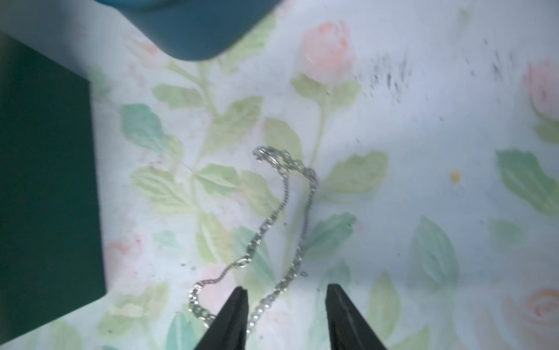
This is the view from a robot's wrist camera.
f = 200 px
- the spot at (x=397, y=304) or the spot at (x=163, y=126) nearer to camera
- The spot at (x=397, y=304)
- the spot at (x=291, y=106) or the spot at (x=83, y=27) nearer to camera
- The spot at (x=291, y=106)
- the spot at (x=91, y=68) or the spot at (x=60, y=79) nearer to camera
- The spot at (x=60, y=79)
- If I'm looking through this camera, how far away is the spot at (x=196, y=178)? Measure in centimeters. Roughly is fine.
- 16 cm
- Could you work out the distance between the spot at (x=163, y=126) and the spot at (x=83, y=27)? Measure in centimeters. Roughly is fine.
- 12 cm
